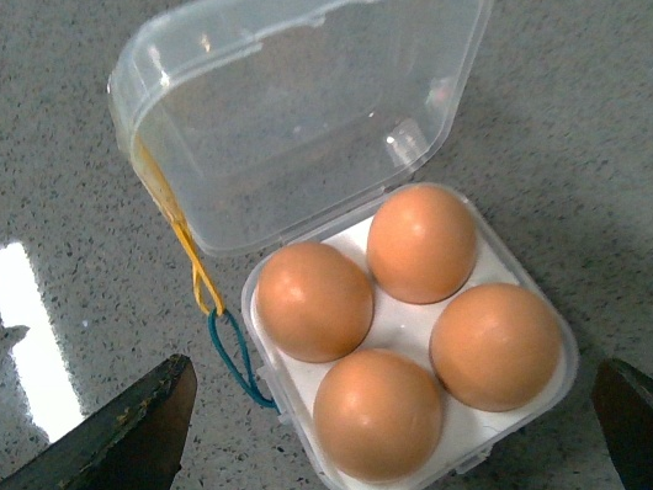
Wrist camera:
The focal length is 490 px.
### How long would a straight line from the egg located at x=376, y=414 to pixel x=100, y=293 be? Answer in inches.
6.2 inches

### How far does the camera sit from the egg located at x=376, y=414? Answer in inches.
5.6 inches

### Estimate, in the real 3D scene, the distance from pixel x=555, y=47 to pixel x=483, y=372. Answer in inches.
9.1 inches

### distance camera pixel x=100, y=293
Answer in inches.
9.4 inches

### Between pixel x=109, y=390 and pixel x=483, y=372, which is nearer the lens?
pixel x=483, y=372

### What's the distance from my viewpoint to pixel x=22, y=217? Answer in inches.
10.4 inches

